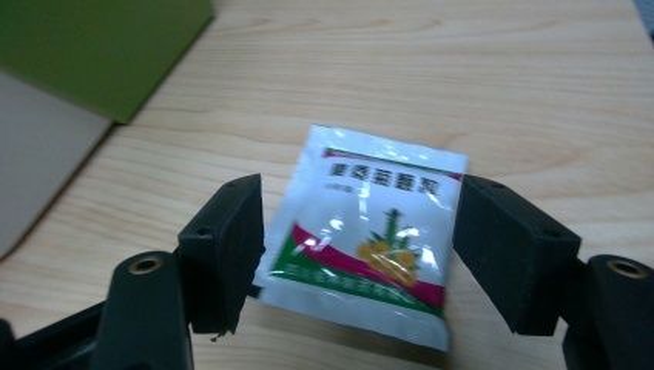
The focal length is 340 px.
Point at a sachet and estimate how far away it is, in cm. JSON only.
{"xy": [374, 232], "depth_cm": 12.1}
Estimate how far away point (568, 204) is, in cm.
12.9
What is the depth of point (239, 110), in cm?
18.6
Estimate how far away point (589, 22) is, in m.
0.190
